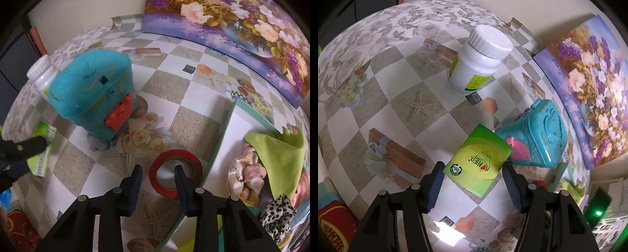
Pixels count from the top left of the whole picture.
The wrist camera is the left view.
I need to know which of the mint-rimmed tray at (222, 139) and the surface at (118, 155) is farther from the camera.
That's the surface at (118, 155).

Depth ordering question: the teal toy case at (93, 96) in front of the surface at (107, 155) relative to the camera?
yes

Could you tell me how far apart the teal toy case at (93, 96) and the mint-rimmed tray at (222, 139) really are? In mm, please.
It's about 129 mm.

